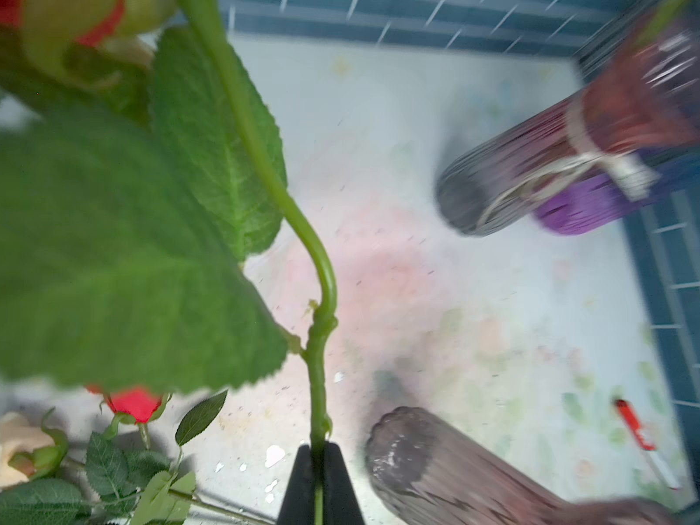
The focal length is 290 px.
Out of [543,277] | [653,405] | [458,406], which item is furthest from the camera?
[653,405]

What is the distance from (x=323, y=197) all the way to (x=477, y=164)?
0.177 m

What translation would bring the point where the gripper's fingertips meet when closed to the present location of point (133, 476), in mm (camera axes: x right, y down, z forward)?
(-182, 120, 139)

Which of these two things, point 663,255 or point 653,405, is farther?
point 663,255

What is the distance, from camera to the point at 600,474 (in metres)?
0.440

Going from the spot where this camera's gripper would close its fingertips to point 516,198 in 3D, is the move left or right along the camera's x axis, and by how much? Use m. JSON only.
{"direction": "right", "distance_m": 0.168}

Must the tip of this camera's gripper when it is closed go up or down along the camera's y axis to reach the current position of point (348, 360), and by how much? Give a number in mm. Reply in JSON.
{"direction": "down", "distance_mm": 50}

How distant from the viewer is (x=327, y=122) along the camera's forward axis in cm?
39.2

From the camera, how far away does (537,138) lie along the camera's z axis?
0.300 meters

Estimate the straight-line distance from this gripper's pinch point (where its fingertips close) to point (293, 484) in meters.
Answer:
0.020

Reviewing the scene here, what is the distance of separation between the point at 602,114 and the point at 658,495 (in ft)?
1.812

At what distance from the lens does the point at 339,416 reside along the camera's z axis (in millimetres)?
318

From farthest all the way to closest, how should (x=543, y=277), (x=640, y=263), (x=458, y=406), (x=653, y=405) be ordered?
1. (x=640, y=263)
2. (x=653, y=405)
3. (x=543, y=277)
4. (x=458, y=406)

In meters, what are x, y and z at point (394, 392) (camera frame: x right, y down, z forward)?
(0.051, 0.146, 0.349)

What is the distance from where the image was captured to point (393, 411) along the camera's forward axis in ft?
1.096

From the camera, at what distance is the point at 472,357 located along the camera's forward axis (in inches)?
15.73

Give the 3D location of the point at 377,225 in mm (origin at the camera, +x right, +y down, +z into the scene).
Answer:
(32, -41, 387)

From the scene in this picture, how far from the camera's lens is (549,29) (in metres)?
0.562

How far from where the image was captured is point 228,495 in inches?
10.32

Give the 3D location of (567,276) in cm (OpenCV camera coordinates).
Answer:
(33.0, 2.3, 49.5)

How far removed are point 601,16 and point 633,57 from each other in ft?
1.528

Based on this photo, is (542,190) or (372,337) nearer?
(542,190)

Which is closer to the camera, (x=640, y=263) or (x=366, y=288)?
(x=366, y=288)

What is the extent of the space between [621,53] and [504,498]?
305 millimetres

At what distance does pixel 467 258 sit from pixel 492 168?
0.128 meters

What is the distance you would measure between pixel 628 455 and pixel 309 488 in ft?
2.028

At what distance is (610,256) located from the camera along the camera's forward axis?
54.1 centimetres
